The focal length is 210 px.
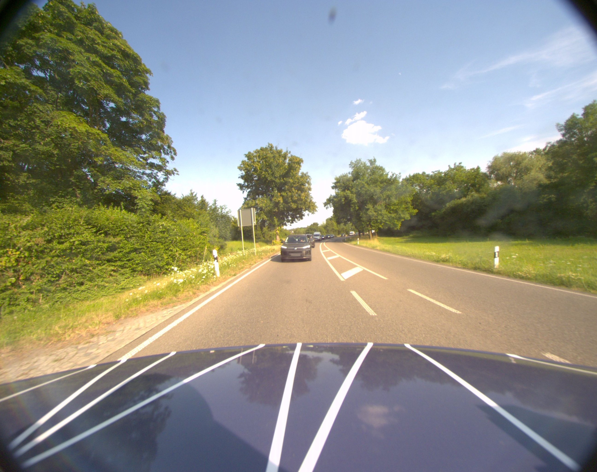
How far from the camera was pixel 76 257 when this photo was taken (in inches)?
235

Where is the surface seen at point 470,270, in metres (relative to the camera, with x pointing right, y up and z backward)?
(7.52, -1.41, -9.25)

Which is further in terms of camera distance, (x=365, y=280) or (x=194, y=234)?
(x=194, y=234)

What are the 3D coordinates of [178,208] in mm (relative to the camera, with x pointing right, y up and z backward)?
(-11023, 2673, -19073)

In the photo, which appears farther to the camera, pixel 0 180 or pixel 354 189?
pixel 354 189

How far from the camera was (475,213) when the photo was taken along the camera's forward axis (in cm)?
3800

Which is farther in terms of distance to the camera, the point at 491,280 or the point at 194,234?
the point at 194,234

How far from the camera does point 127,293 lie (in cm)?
660

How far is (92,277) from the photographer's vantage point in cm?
614

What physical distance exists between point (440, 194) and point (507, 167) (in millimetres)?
14099

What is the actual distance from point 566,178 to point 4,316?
4342 centimetres

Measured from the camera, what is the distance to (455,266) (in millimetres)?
10094

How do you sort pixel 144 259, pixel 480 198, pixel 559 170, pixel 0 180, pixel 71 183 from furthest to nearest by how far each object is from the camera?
pixel 480 198
pixel 559 170
pixel 0 180
pixel 71 183
pixel 144 259

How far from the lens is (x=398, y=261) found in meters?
12.6

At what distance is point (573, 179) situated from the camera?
23.7 metres

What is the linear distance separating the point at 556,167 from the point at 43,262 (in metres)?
44.6

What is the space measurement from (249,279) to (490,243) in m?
32.8

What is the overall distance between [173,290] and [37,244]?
11.0 feet

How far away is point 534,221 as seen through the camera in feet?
101

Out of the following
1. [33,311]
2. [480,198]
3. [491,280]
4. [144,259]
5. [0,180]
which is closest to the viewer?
[33,311]

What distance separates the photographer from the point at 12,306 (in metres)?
4.79

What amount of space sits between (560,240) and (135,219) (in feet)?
130

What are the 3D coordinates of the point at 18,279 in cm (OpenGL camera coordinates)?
(-686, -99, -511)
